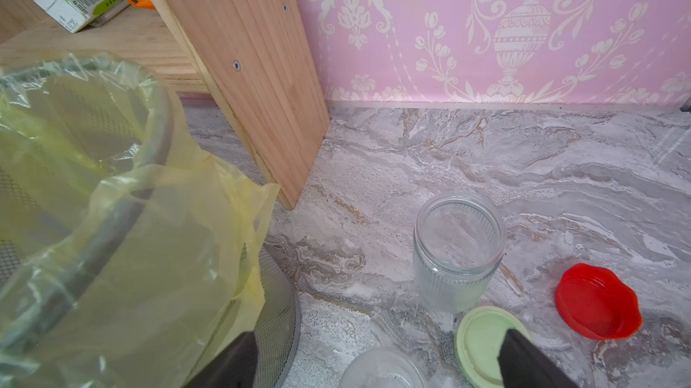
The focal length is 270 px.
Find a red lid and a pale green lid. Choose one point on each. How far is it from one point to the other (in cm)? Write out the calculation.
Red lid: pixel (596, 302), depth ≈ 30.8 cm
Pale green lid: pixel (484, 348), depth ≈ 29.3 cm
Gap in the image plane ≈ 13.8 cm
Depth gap = 30.8 − 29.3 = 1.5 cm
Straight-line distance = √(gap in the image plane² + depth gap²) = √(13.8² + 1.5²) = 13.9 cm
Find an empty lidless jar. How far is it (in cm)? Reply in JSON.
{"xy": [458, 259], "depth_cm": 22.2}
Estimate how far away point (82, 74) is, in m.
0.186
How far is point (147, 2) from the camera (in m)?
0.336
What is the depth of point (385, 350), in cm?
30.7
